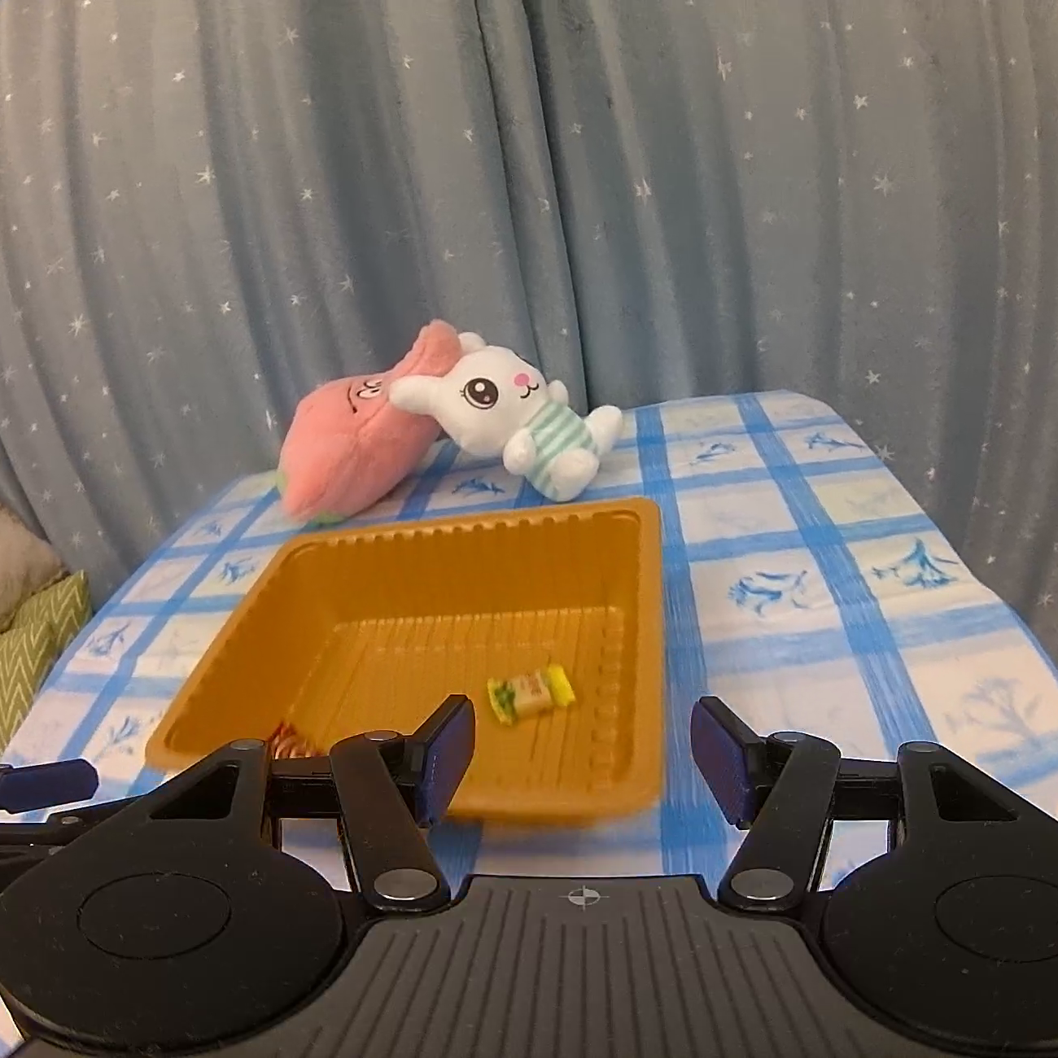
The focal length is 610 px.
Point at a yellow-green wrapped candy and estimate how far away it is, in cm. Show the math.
Position in the image: (529, 692)
Edge pixels: (490, 705), (569, 680)
Apparent span = √((569 − 490)² + (705 − 680)²) = 83 px
Physical span ≈ 4.5 cm
Depth = focal length × physical span / apparent span = 610 × 4.5 / 83 = 33.1 cm
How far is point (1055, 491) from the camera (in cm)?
79.7
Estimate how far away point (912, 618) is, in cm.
33.4
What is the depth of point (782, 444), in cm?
56.0
